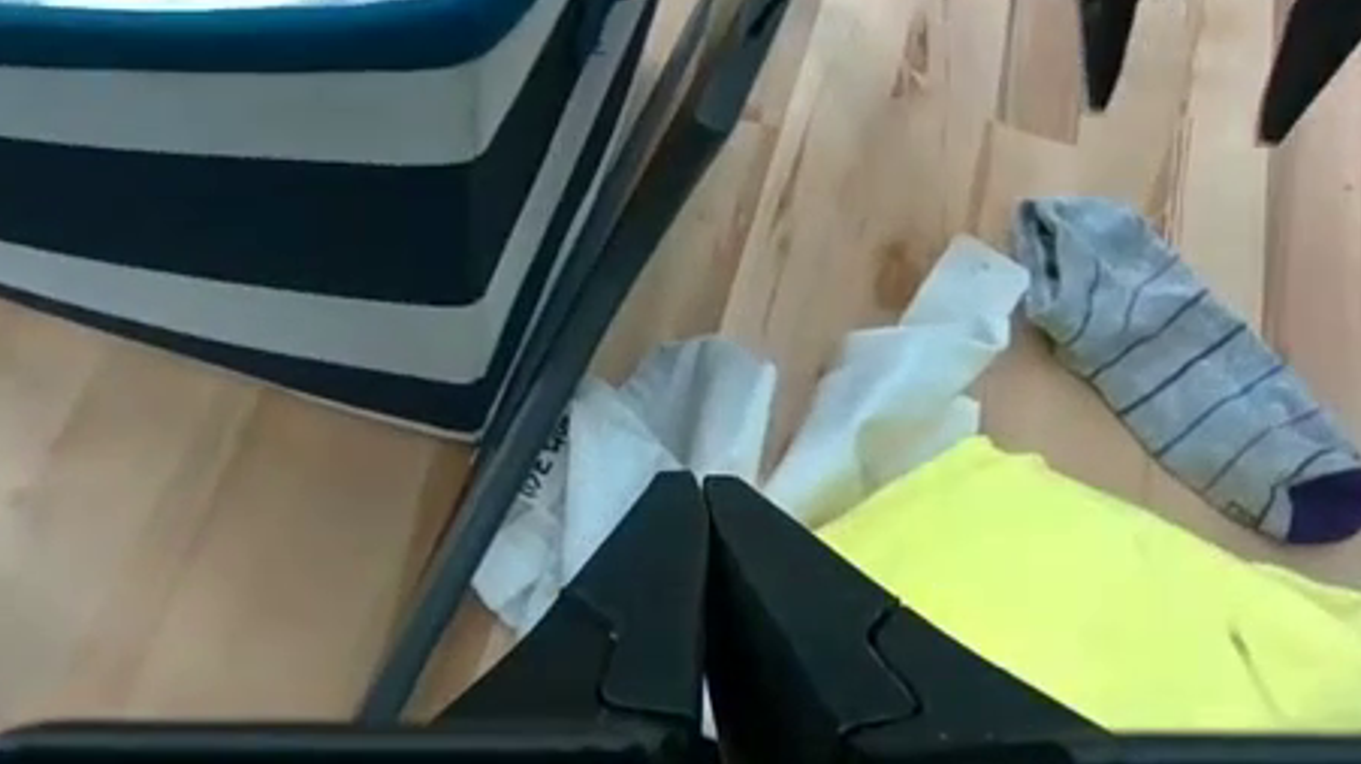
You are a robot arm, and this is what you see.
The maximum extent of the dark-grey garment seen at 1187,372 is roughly 18.0 cm.
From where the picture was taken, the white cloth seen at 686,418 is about 35.5 cm away.
